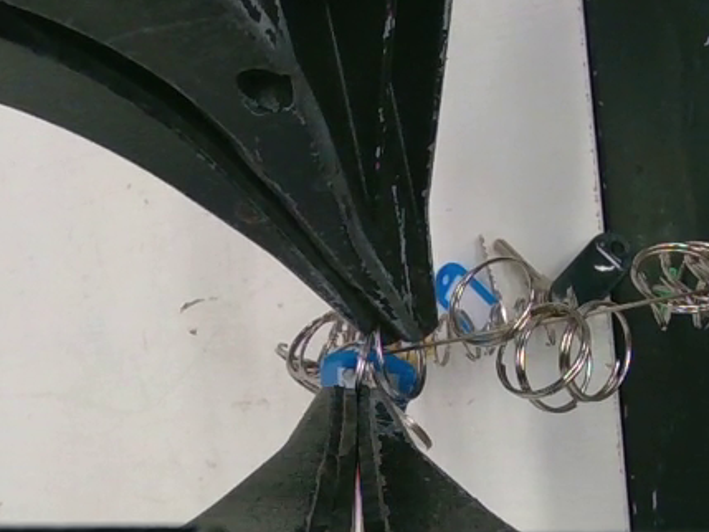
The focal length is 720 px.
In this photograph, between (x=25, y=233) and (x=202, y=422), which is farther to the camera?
(x=25, y=233)

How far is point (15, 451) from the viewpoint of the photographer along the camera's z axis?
0.477 m

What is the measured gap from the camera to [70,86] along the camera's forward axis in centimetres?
10.3

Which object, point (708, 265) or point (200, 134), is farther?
point (708, 265)

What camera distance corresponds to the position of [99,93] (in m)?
0.104

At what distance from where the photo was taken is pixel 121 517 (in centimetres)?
43.9

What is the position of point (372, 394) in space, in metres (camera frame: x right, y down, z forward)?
(0.003, 0.024, 0.135)

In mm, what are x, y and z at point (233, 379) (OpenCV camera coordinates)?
(-69, 65, 408)

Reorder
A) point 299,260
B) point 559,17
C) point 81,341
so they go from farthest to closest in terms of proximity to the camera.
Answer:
point 81,341, point 559,17, point 299,260

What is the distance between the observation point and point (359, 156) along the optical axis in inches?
5.51

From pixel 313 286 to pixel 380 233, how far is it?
0.058ft

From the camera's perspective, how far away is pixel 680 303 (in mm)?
308

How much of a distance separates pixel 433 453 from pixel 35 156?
0.320 m

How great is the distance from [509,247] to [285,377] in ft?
0.466

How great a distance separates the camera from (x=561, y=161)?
33.8 centimetres

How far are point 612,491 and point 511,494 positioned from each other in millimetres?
47

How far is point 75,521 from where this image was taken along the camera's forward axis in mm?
455

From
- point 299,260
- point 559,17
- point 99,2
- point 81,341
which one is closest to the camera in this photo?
point 99,2

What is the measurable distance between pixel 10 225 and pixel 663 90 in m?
0.403

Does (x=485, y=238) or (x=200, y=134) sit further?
(x=485, y=238)

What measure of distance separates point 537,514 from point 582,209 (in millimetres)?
146

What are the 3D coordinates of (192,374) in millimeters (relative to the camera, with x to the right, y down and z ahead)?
(-95, 64, 420)

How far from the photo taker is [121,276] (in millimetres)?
443
